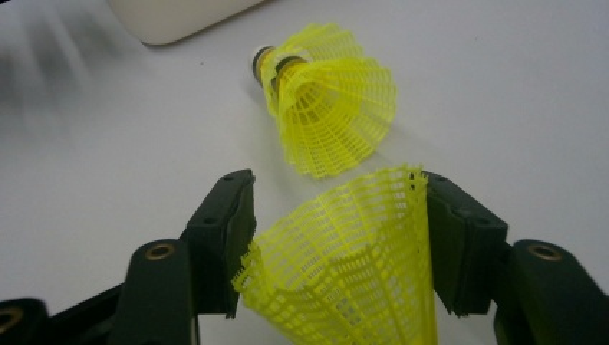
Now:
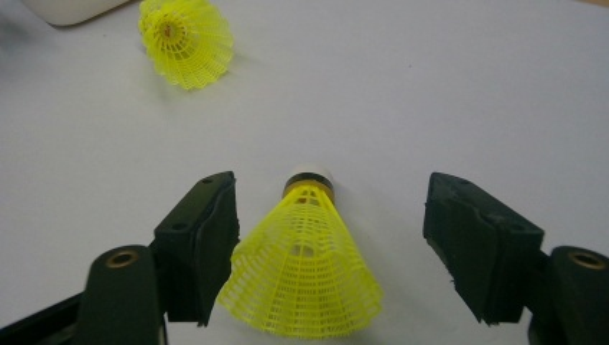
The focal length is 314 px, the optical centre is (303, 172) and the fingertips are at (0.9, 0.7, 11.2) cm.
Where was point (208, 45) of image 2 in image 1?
[350, 108]
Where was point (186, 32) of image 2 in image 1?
[317, 83]
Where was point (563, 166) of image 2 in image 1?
out of view
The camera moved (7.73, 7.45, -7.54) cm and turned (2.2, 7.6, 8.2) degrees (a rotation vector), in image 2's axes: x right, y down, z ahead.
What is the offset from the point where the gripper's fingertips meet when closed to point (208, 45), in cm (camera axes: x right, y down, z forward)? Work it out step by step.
Same point in image 1: (350, 108)
Lens distortion: small
Corrected for the turn = (350, 108) rotated by (-2.2, -7.6, -8.2) degrees = (299, 118)
Shift in x = 299 − 208 = 91 px
Pixels from centre = 299 − 303 = -4 px
Depth = (focal length × move right − pixels from centre × move ahead) ÷ shift = (314 × 7.73 − (-4) × (-7.54)) ÷ 91 = (2427.22 − 30.16) ÷ 91 = 2397.06 ÷ 91 = 26.3 cm
Right of the camera ≈ -8.1 cm
Down from the camera ≈ -10.8 cm
From the fingertips = (right, down, depth) − fingertips = (-8.1, -10.8, 26.3) − (0.9, 0.7, 11.2) = (-9.0, -11.5, 15.1) cm
If I closed now, would that point be between the fingertips? no
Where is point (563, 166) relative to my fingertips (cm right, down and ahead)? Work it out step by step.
Same point in image 1: out of view, so can't triangulate
Depth by eye ≈ 18.1 cm
Right of the camera ≈ 15.2 cm
Down from the camera ≈ -0.4 cm
From the fingertips = (right, down, depth) − fingertips = (15.2, -0.4, 18.1) − (0.9, 0.7, 11.2) = (14.3, -1.1, 6.9) cm
If I closed now, would that point be between the fingertips? no
